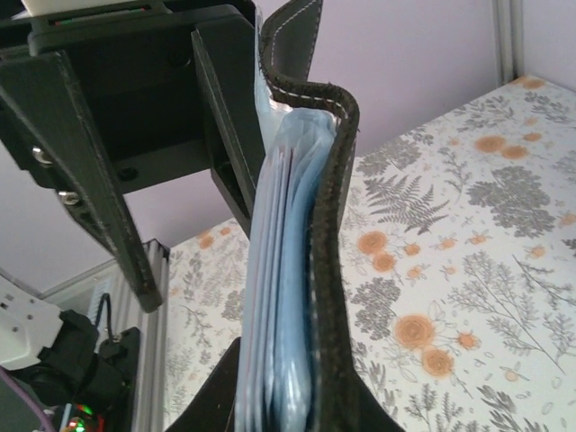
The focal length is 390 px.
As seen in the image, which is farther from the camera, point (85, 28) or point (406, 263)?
point (406, 263)

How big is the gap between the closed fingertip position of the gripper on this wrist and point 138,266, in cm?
4.4

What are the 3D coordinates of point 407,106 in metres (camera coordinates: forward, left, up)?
(0.699, -0.214, 0.196)

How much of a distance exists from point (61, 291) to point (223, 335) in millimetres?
433

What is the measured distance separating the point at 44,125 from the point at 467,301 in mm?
427

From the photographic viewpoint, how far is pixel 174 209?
728mm

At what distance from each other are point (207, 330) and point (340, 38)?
0.486 metres

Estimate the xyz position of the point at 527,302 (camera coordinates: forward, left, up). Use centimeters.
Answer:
(39.5, -24.4, -8.9)

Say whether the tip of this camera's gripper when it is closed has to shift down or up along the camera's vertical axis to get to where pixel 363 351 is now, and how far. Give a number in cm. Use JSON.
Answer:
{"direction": "down", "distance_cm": 11.5}

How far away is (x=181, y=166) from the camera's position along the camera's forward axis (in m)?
0.170

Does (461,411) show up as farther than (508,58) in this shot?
No

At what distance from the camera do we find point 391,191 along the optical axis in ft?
1.944

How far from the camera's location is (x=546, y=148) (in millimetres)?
530

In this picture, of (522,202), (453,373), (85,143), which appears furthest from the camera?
(522,202)

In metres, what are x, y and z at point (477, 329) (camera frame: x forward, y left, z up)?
(0.395, -0.193, -0.116)

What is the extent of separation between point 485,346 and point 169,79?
0.383 meters

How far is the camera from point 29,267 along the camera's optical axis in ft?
2.422

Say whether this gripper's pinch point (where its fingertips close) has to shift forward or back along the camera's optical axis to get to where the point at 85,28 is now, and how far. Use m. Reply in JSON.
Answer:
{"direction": "forward", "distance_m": 0.026}

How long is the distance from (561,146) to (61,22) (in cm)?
59.4

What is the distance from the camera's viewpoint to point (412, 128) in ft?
2.389

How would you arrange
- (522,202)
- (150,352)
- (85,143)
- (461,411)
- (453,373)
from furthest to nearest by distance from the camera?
(150,352) > (522,202) > (453,373) > (461,411) > (85,143)

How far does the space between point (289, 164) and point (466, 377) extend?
37.8 cm

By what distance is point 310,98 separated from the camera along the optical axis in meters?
0.083

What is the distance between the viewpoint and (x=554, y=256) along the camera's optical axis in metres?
0.418

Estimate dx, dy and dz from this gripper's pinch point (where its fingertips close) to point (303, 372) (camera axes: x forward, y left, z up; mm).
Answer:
(-48, -2, 16)

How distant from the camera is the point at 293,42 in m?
0.115

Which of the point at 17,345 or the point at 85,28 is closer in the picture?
the point at 85,28
